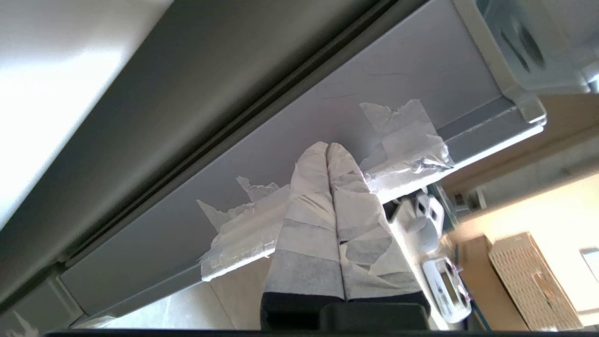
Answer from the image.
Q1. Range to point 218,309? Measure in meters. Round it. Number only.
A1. 1.3

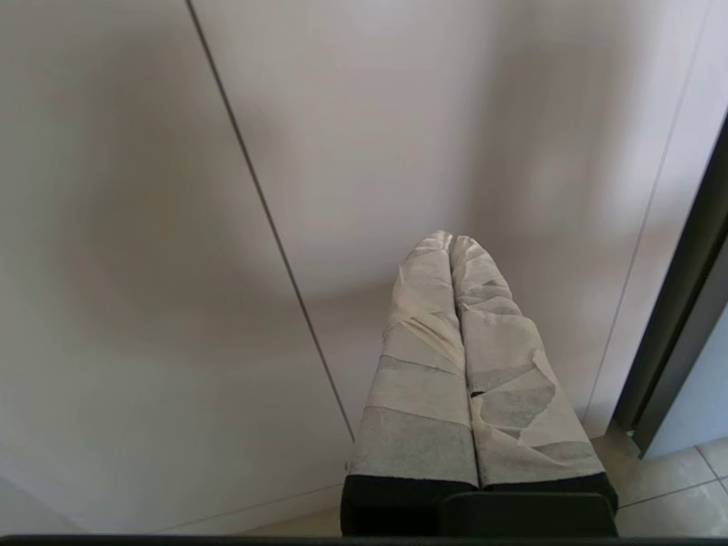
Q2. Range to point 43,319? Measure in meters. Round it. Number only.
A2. 0.6

